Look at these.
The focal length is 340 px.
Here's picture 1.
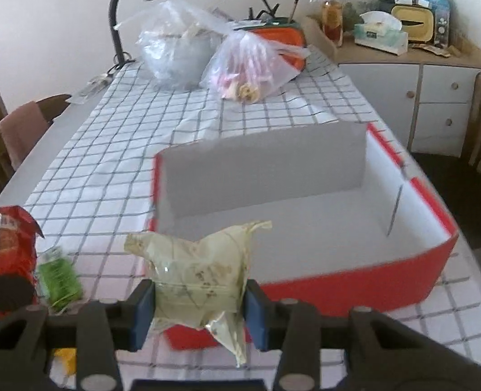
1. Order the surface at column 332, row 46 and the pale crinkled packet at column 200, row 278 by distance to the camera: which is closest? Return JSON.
{"value": "pale crinkled packet at column 200, row 278"}
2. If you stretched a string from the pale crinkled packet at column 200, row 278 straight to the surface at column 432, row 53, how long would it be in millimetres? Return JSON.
{"value_mm": 1153}
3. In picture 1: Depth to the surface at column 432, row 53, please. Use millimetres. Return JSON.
{"value_mm": 922}
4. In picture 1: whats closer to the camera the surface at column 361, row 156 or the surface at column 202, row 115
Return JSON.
{"value": "surface at column 361, row 156"}
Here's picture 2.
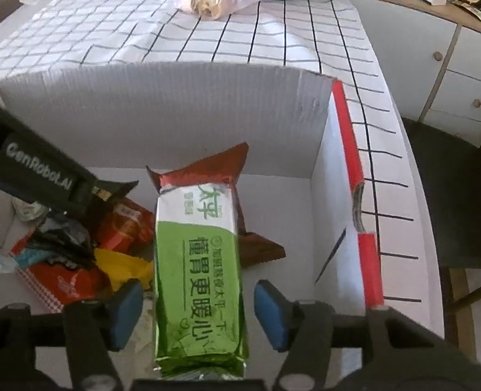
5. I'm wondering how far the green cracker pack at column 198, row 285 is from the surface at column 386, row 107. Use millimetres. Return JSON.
{"value_mm": 335}
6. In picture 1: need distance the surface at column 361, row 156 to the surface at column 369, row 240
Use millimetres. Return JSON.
{"value_mm": 116}
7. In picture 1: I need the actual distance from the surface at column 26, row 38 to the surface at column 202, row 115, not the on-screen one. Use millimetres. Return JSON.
{"value_mm": 917}
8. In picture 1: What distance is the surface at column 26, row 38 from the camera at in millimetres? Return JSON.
{"value_mm": 1004}
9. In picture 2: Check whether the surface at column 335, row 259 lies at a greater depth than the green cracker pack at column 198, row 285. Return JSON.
{"value": true}
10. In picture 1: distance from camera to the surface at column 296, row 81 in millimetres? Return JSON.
{"value_mm": 810}
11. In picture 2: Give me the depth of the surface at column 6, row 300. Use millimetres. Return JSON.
{"value_mm": 211}
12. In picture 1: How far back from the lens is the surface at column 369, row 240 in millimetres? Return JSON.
{"value_mm": 398}
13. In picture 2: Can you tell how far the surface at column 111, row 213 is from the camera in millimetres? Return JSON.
{"value_mm": 228}
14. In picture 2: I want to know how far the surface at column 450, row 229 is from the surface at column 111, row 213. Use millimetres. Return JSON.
{"value_mm": 715}
